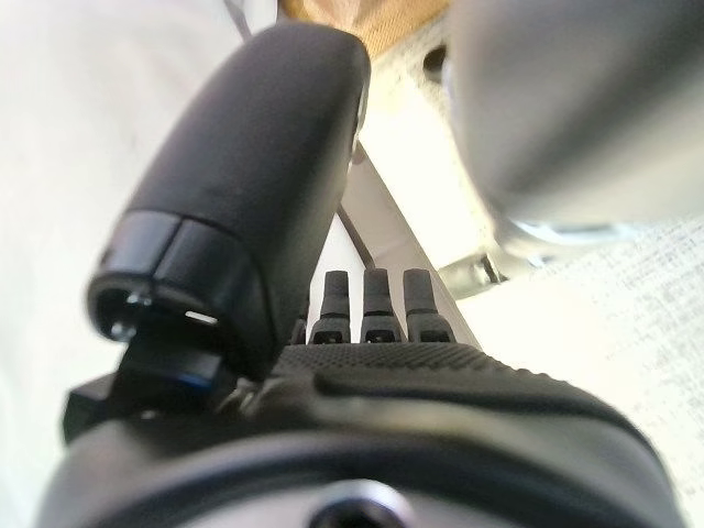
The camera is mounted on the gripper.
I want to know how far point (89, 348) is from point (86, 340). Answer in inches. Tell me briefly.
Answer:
The direct distance between point (89, 348) and point (86, 340) works out to 0.3 inches.
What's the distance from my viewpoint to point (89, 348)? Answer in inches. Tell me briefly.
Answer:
Measured from the camera, point (89, 348) is 12.1 inches away.
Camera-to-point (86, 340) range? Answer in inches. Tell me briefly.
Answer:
Looking through the camera, point (86, 340) is about 12.1 inches away.
